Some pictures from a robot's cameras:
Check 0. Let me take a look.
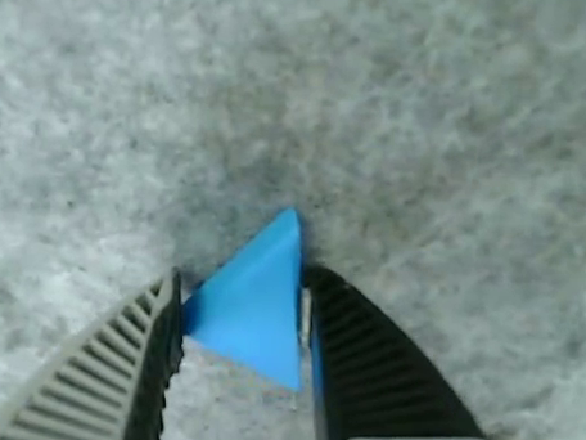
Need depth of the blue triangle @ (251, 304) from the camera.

around 11.0 centimeters

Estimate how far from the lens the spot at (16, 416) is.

around 8.3 centimeters

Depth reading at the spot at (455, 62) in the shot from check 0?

around 8.4 centimeters

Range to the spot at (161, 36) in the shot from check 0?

around 8.1 centimeters

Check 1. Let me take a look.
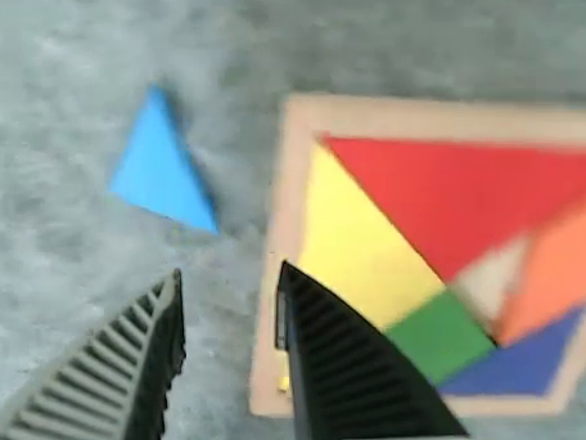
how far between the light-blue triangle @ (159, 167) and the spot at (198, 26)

around 4.2 centimeters

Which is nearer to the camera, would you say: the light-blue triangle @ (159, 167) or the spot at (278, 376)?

the light-blue triangle @ (159, 167)

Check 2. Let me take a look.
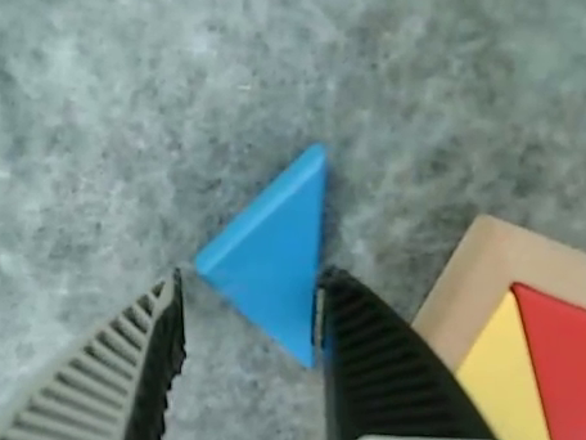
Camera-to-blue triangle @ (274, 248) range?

around 11.5 centimeters

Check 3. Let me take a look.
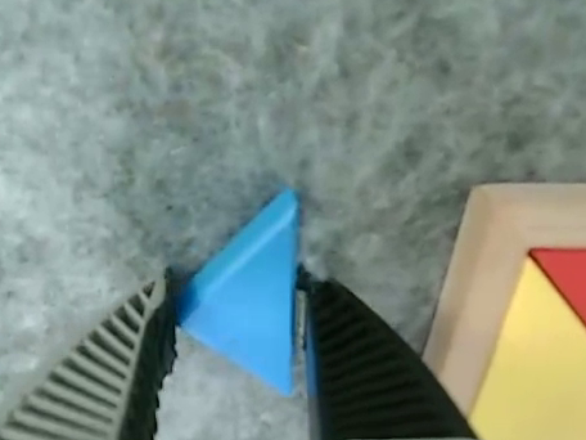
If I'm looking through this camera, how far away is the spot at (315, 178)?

around 10.5 centimeters

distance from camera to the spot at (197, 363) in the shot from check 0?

around 12.8 centimeters

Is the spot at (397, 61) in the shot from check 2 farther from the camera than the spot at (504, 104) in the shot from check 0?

yes

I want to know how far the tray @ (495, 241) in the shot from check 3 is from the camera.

around 11.0 centimeters

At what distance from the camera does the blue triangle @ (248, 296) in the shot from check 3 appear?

around 10.9 centimeters

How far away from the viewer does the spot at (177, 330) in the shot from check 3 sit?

around 12.4 centimeters

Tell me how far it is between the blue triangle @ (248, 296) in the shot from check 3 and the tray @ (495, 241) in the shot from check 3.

around 4.6 centimeters

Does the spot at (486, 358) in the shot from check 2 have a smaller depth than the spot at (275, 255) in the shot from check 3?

no

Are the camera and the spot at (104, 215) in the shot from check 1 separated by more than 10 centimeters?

yes

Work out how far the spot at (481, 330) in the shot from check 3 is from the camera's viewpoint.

around 12.1 centimeters

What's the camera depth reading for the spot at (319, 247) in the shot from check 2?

around 11.8 centimeters

